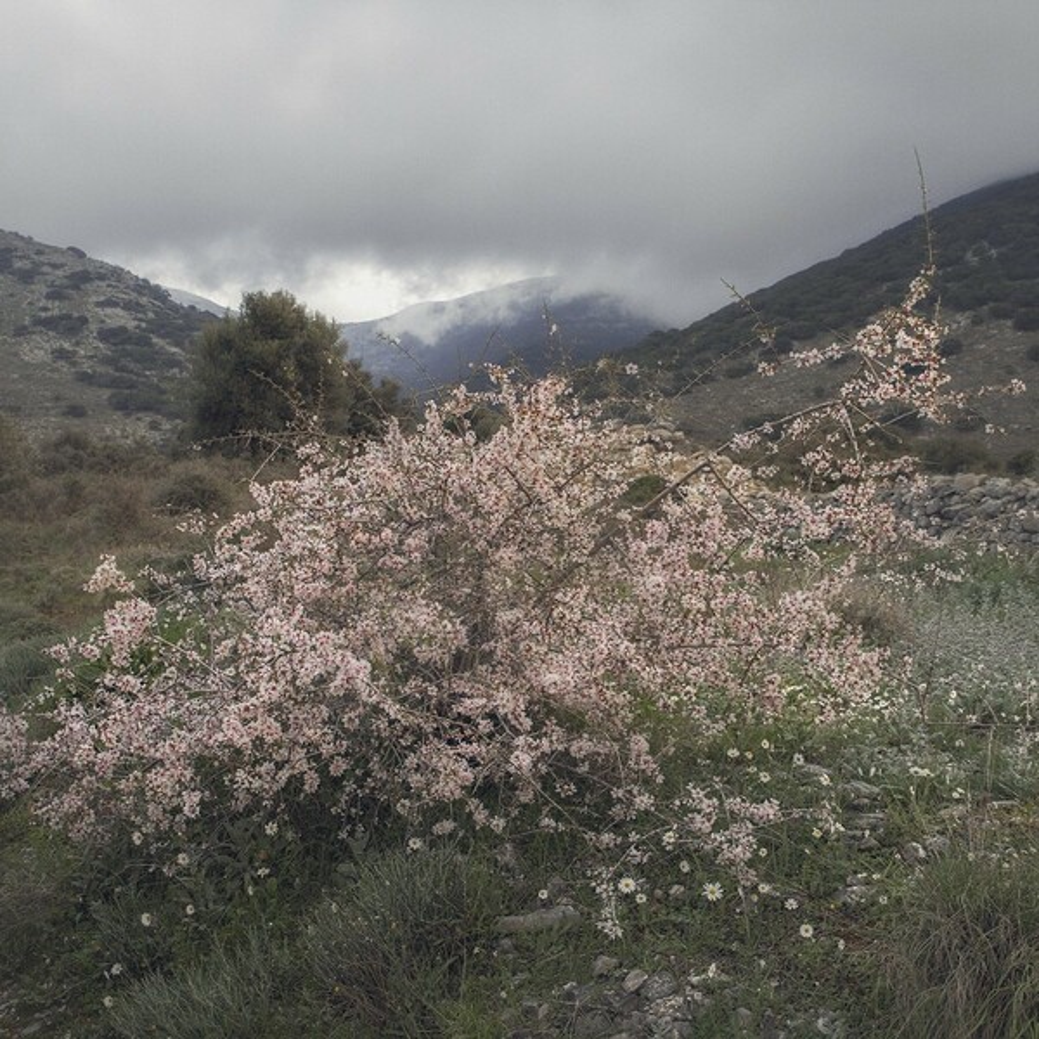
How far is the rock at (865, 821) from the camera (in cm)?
385.4
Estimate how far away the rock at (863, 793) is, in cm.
412.1
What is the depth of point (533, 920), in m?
3.520
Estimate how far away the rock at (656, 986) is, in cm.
310.2
